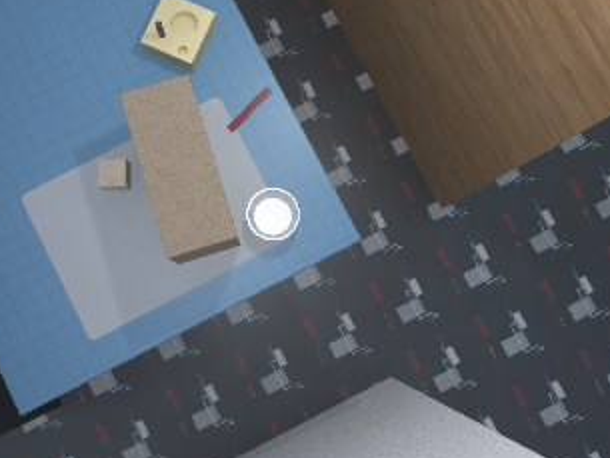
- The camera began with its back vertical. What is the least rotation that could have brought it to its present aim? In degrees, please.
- 83 degrees.
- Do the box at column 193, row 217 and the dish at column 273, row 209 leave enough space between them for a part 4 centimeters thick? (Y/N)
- N.
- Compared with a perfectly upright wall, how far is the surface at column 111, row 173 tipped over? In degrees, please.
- 90 degrees.
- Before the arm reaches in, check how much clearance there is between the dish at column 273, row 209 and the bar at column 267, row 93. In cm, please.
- 11 centimeters.
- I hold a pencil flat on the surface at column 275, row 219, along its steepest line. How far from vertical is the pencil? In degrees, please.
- 89 degrees.
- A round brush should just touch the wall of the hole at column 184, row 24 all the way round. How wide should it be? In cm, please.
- 4 centimeters.
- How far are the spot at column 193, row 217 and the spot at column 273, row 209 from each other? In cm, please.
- 17 centimeters.
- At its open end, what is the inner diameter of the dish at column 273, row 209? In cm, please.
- 8 centimeters.
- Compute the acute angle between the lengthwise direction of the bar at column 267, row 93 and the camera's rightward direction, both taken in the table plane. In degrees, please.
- 47 degrees.
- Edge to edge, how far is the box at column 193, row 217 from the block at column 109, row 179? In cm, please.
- 3 centimeters.
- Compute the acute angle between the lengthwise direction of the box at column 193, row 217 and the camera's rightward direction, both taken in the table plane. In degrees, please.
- 72 degrees.
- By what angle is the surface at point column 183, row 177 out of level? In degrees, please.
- 0 degrees.
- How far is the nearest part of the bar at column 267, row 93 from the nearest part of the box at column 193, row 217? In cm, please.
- 3 centimeters.
